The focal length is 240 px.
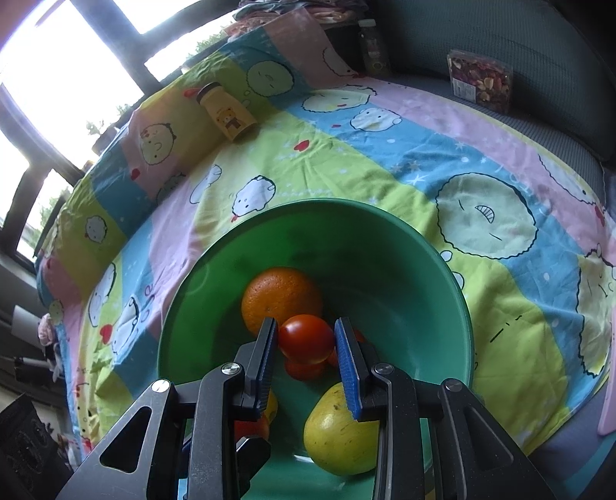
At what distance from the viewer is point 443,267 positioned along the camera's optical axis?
101mm

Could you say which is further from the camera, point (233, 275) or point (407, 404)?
point (233, 275)

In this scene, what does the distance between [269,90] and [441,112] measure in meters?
0.369

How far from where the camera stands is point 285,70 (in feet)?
1.394

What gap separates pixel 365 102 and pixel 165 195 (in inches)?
17.75

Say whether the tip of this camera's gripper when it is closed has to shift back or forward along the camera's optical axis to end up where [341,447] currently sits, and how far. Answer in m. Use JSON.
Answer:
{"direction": "back", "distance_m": 0.033}

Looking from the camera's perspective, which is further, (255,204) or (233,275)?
(255,204)

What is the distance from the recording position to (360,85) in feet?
1.338

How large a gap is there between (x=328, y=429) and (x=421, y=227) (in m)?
0.178

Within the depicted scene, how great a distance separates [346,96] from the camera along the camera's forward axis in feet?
1.268

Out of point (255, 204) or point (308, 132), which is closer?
point (255, 204)

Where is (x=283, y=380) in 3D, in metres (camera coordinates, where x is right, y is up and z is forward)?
(-0.019, -0.097, 0.180)

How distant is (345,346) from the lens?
0.096 meters

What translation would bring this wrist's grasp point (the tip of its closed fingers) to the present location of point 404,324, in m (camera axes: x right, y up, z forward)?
(0.068, -0.006, 0.025)

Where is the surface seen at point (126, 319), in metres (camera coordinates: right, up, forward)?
(-0.291, -0.091, 0.296)

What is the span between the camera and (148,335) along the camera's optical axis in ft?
0.794

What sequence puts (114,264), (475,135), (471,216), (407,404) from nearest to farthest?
(407,404)
(471,216)
(475,135)
(114,264)

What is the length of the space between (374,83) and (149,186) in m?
0.557

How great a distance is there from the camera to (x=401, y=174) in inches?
9.40

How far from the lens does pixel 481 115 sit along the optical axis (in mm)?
257

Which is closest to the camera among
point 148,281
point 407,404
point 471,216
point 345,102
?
point 407,404

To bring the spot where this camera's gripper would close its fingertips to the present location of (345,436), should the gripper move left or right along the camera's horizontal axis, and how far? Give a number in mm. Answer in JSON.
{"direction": "right", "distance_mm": 20}

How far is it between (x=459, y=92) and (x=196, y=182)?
53.2cm

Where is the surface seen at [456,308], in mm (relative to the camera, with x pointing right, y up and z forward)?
(68, -20, 91)

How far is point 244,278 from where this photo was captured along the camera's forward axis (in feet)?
0.685

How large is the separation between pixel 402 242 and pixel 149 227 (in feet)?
1.552

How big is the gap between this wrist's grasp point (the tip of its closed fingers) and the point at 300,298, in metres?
0.037
